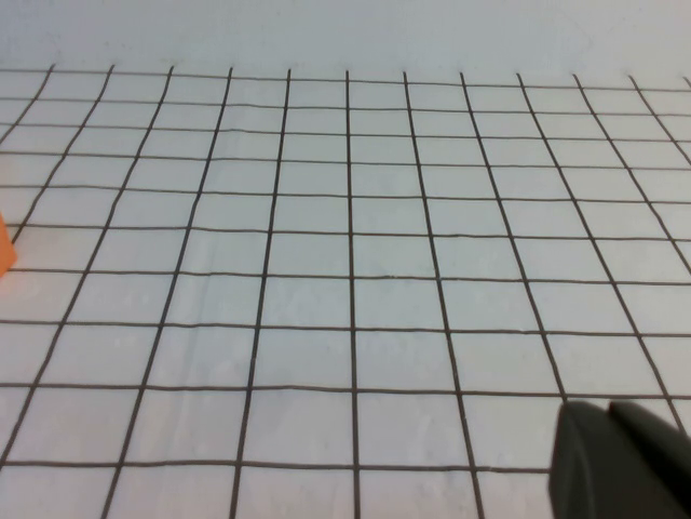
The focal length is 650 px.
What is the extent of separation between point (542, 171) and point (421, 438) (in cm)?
23.7

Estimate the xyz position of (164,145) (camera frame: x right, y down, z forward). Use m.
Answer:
(-0.119, -0.084, 0.452)

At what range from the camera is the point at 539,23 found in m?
0.524

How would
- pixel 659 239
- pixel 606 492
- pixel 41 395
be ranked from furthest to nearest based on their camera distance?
pixel 659 239
pixel 41 395
pixel 606 492

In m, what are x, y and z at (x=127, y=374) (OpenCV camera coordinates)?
(-0.097, 0.050, 0.305)

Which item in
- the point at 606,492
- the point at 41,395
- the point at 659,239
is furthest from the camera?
the point at 659,239

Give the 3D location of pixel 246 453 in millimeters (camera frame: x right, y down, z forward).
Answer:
(-38, 79, 276)

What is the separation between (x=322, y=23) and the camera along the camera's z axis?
0.526 meters

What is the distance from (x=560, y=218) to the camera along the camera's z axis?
0.408 meters

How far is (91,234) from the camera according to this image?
0.381 meters

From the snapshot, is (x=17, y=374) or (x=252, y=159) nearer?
(x=17, y=374)

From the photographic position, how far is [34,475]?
266 millimetres

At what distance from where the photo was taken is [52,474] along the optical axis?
0.267 m

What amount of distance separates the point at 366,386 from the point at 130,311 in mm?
128

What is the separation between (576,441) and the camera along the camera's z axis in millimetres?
100

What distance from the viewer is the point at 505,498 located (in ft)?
0.871

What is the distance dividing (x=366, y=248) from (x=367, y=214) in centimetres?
3.2

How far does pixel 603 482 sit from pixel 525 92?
1.588 feet

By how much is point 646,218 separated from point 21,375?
364 millimetres

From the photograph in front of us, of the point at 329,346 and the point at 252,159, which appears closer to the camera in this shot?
the point at 329,346

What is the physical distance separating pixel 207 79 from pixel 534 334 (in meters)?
0.335

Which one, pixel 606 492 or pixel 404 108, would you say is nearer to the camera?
pixel 606 492

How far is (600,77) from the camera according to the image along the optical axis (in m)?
0.548
